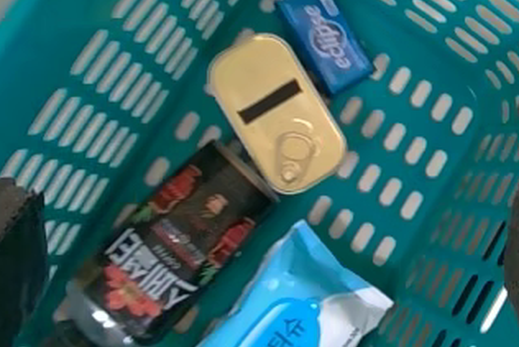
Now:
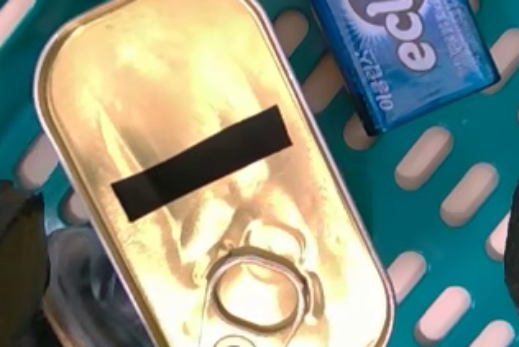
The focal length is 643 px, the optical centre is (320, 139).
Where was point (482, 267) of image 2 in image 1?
[382, 154]
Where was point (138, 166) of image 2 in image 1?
[246, 105]
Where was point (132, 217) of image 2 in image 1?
[246, 123]
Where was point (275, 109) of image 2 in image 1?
[295, 79]
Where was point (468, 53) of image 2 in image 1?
[362, 61]
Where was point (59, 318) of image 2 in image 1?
[226, 153]
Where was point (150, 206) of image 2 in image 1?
[252, 118]
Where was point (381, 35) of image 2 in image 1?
[328, 56]
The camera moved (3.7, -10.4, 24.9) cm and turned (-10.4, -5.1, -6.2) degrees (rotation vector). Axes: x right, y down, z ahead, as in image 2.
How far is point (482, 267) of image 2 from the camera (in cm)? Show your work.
In image 1: (382, 154)
Lens distortion: small
Without the rotation = (382, 154) rotated by (10.4, 5.1, 6.2) degrees = (446, 46)
Disparity in y = 46 − 267 = -221 px
Pixels from centre = 46 − 139 = -93 px
Depth = (focal length × move down − pixels from centre × move ahead) / disparity = (643 × (-10.4) − (-93) × 24.9) / (-221) = (-6687.2 − (-2315.7)) / (-221) = -4371.5 / (-221) = 19.8 cm
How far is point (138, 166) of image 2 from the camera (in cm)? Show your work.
In image 1: (246, 105)
Lens distortion: small
Without the rotation = (246, 105) rotated by (10.4, 5.1, 6.2) degrees = (313, -19)
Disparity in y = -19 − 166 = -185 px
Pixels from centre = -19 − 139 = -158 px
Depth = (focal length × move down − pixels from centre × move ahead) / disparity = (643 × (-10.4) − (-158) × 24.9) / (-185) = (-6687.2 − (-3934.2)) / (-185) = -2753 / (-185) = 14.9 cm
